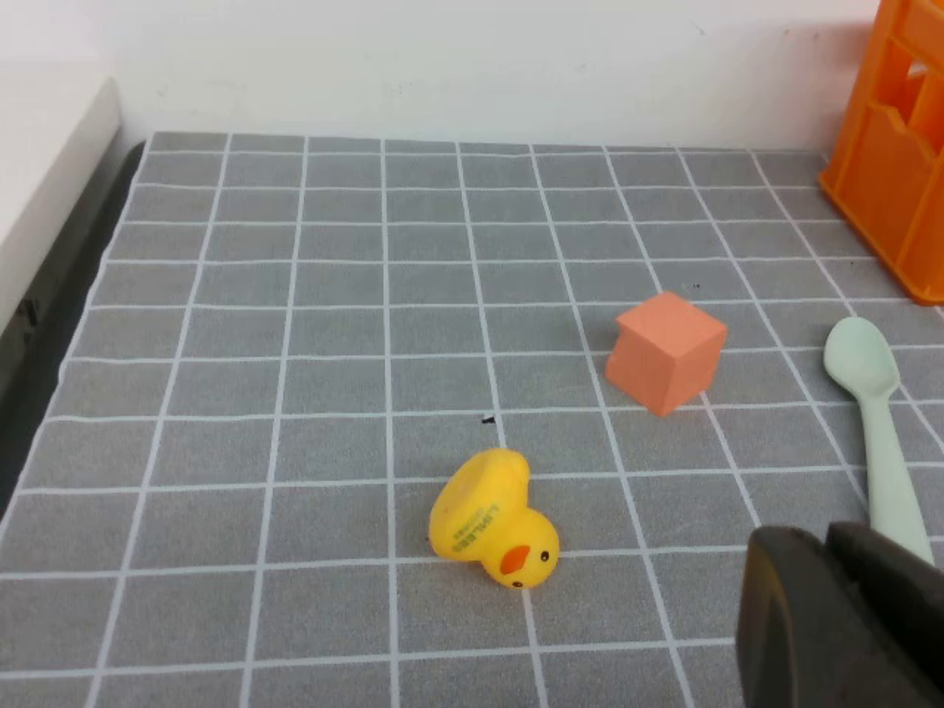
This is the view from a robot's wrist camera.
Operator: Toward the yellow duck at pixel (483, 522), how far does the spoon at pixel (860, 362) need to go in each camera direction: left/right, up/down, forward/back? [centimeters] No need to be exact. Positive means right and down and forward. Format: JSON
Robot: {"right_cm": -20, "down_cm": 6, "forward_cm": -14}
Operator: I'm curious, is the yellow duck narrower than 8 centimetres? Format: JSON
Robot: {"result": true}
